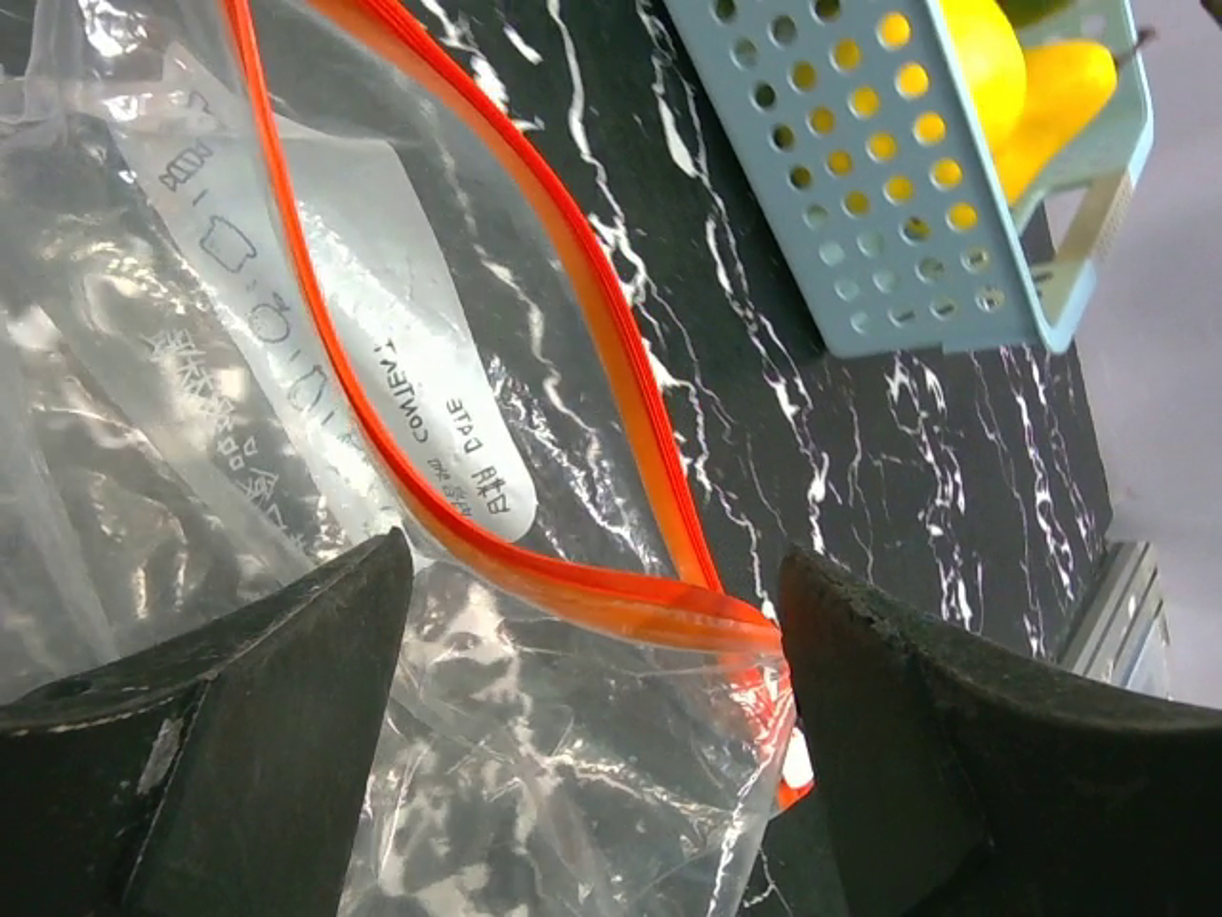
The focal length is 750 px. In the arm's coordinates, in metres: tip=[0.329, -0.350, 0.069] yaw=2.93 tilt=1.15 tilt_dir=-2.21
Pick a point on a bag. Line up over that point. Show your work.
Bag: at (319, 281)
Where the gripper would land: (450, 555)
Gap right in the image: about -0.037 m
Gap up in the image: about 0.063 m
Image right, in the arm's axes = (cos(yaw), sin(yaw)) = (cos(2.93), sin(2.93)) = (-0.978, 0.210)
Image up, in the arm's axes = (-sin(yaw), cos(yaw)) = (-0.210, -0.978)
Move = gap right * image right + gap up * image up = -0.037 * (-0.978, 0.210) + 0.063 * (-0.210, -0.978) = (0.023, -0.069) m
Goal = tip + move = (0.329, -0.350) + (0.023, -0.069) = (0.352, -0.419) m
Distance to move = sqrt(0.023^2 + (-0.069)^2) = 0.073 m
Lined up to begin with (within 0.02 m)? 0.073 >= 0.02, so no
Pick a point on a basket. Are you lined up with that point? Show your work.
Basket: at (871, 176)
Where the gripper would land: (450, 555)
Gap right in the image: about 0.116 m
Gap up in the image: about 0.120 m
Image right, in the arm's axes = (cos(yaw), sin(yaw)) = (cos(2.93), sin(2.93)) = (-0.978, 0.210)
Image up, in the arm's axes = (-sin(yaw), cos(yaw)) = (-0.210, -0.978)
Move = gap right * image right + gap up * image up = 0.116 * (-0.978, 0.210) + 0.120 * (-0.210, -0.978) = (-0.139, -0.093) m
Goal = tip + move = (0.329, -0.350) + (-0.139, -0.093) = (0.190, -0.443) m
Distance to move = sqrt((-0.139)^2 + (-0.093)^2) = 0.167 m
Lined up (within 0.02 m)? 0.167 >= 0.02, so no
